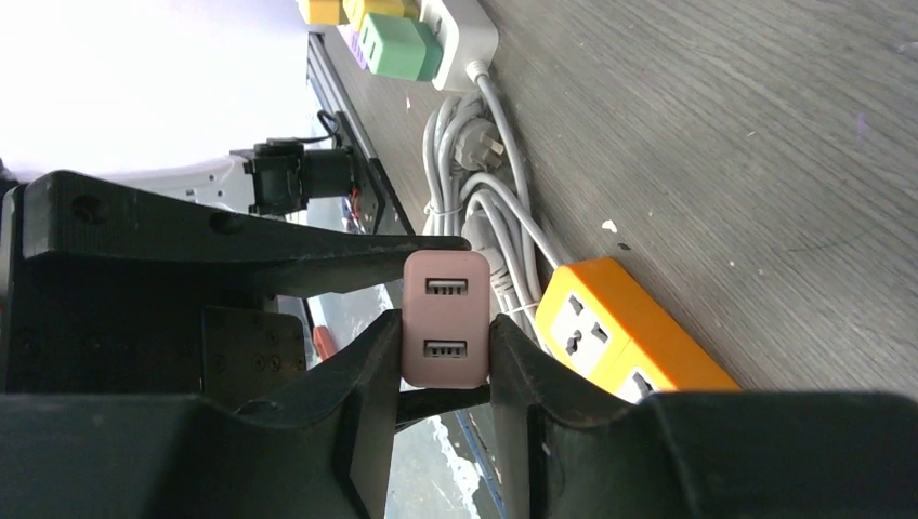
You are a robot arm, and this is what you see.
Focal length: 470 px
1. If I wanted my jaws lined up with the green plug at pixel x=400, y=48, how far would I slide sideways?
left: 31 mm
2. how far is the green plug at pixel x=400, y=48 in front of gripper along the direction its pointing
approx. 219 mm
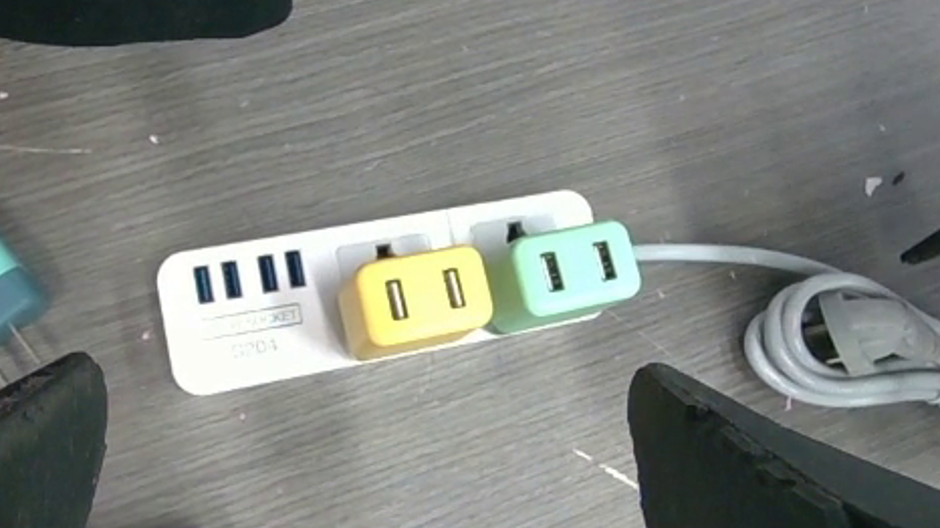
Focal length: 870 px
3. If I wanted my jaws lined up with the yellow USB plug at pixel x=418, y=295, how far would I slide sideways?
right: 14 mm
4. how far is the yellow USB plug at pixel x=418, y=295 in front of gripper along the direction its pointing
approx. 77 mm
